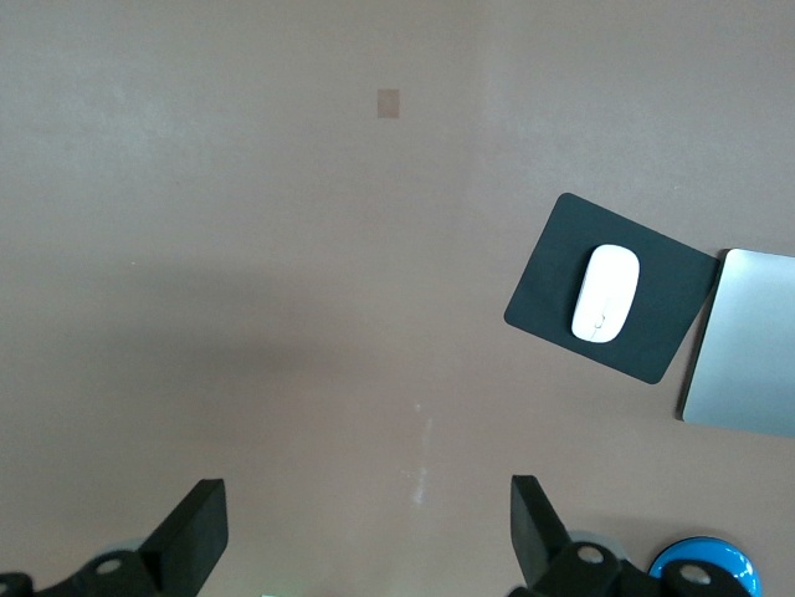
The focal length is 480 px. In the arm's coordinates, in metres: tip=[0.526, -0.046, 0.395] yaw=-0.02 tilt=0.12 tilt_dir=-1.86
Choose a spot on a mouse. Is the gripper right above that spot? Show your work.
Mouse: pixel (605, 291)
Going straight down, the gripper lands at: (403, 285)
Offset right in the picture ≈ 0.223 m
Offset up in the picture ≈ -0.005 m
Picture right, in the arm's axes = (cos(yaw), sin(yaw)) = (cos(-0.02), sin(-0.02)) = (1.000, -0.020)
Picture up, in the arm's axes = (-sin(yaw), cos(yaw)) = (0.020, 1.000)
Move = offset right * picture right + offset up * picture up = 0.223 * (1.000, -0.020) + (-0.005) * (0.020, 1.000) = (0.223, -0.009) m
Target = tip + move = (0.526, -0.046) + (0.223, -0.009) = (0.749, -0.055) m
Length of the move = sqrt(0.223^2 + (-0.009)^2) = 0.223 m
Lined up (within 0.02 m)? 0.223 >= 0.02, so no
